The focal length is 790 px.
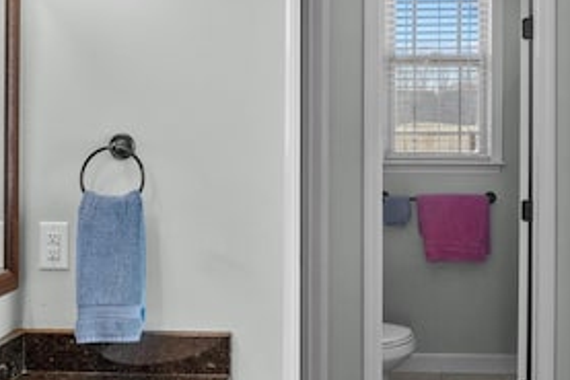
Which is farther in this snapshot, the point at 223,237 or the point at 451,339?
the point at 451,339

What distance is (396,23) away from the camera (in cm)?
463

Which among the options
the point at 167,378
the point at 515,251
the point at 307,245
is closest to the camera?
the point at 167,378

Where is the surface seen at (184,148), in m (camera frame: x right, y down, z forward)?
(-0.25, -0.10, 2.05)

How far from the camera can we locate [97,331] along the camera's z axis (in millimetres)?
1955

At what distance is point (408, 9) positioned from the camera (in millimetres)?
4614

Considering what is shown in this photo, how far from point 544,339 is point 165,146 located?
1.73m

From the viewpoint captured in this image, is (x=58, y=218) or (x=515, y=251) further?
(x=515, y=251)

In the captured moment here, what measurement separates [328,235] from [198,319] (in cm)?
110

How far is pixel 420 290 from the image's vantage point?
4.63 meters

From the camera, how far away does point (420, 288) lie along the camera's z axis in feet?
15.2

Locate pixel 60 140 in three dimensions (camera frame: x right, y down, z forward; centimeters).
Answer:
(-56, -12, 210)

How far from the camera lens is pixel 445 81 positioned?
15.1ft

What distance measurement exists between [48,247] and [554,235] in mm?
1851

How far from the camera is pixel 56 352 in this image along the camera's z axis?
208cm

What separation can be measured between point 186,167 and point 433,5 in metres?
2.95

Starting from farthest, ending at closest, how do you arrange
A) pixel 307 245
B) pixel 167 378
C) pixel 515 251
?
pixel 515 251 > pixel 307 245 > pixel 167 378

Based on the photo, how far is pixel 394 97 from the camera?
15.3 ft

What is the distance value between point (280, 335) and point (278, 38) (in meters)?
0.75

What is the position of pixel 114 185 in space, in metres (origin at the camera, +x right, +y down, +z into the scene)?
(-0.43, -0.01, 2.09)

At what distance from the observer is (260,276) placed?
79.5 inches

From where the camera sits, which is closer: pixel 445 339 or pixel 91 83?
pixel 91 83

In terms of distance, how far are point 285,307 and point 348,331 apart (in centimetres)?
114
